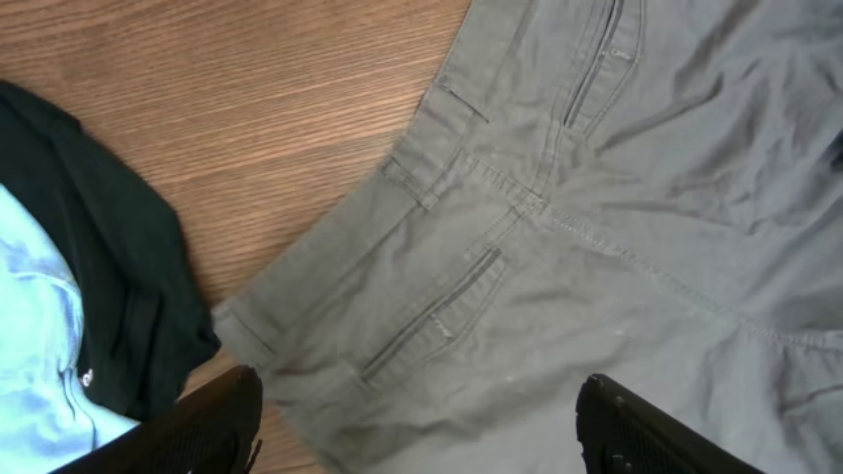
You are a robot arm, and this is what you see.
Question: Suppose the light blue shirt near <57, 427> moved straight down the image without any sideways drift. Would it end up in the left half of the frame?
Answer: yes

Question: Which side edge of the image, right or left, would the light blue shirt near <57, 427> reach if pushed sideways along the longest route out?
Answer: right

